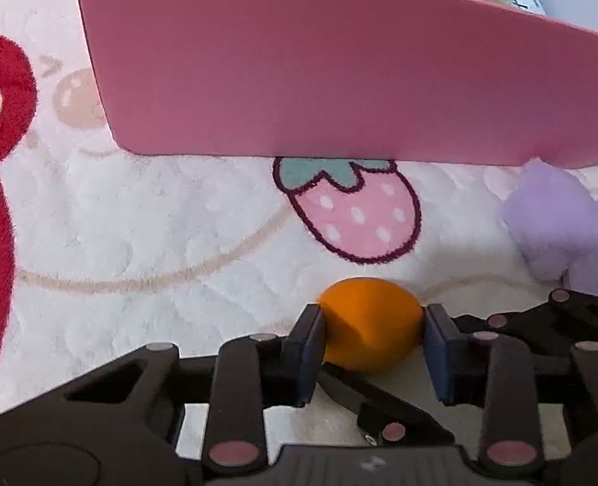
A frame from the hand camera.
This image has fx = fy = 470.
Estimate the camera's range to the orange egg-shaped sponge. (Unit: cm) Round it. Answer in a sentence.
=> Measured from the camera, the orange egg-shaped sponge is 16 cm away.
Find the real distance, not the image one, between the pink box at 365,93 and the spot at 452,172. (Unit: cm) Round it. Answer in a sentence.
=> distance from the pink box at 365,93 to the spot at 452,172 is roughly 8 cm
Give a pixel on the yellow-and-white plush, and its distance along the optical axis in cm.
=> The camera can't see the yellow-and-white plush from here.
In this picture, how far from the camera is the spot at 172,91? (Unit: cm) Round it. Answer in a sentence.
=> In camera coordinates, the spot at 172,91 has a depth of 17 cm.
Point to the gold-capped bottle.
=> The camera can't see the gold-capped bottle from here.
